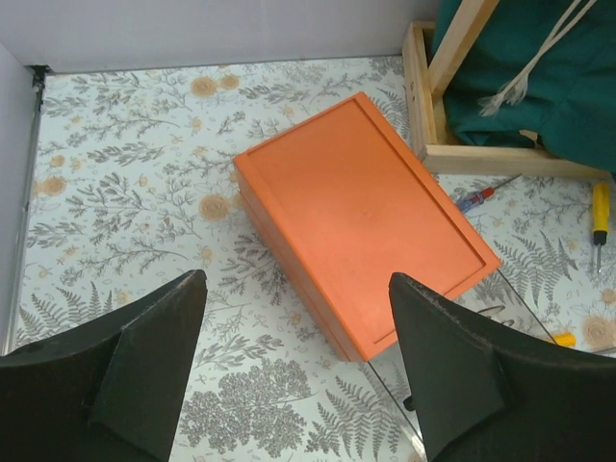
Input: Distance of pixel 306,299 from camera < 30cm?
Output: No
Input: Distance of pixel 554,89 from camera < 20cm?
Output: No
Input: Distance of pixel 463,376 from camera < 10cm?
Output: Yes
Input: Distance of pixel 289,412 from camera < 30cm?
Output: No
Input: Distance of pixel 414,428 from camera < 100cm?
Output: Yes
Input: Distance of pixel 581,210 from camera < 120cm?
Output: Yes
